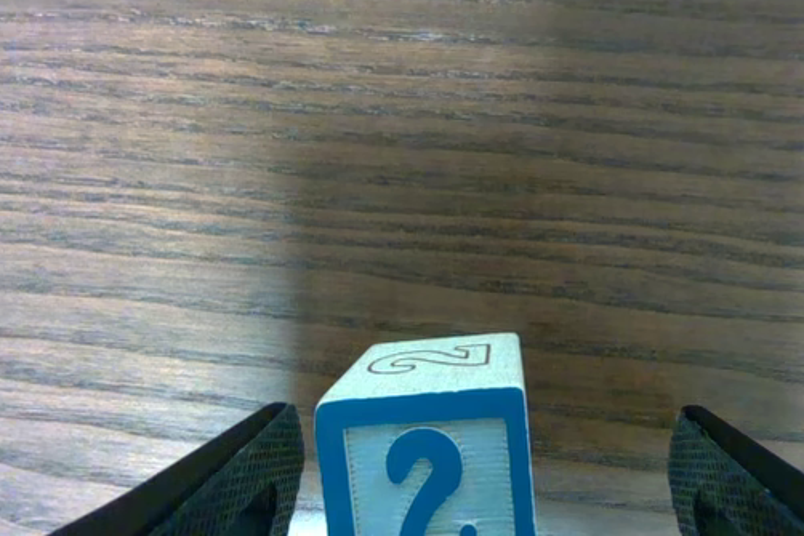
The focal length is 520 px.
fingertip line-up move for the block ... left: 0.7cm, up: 2.3cm
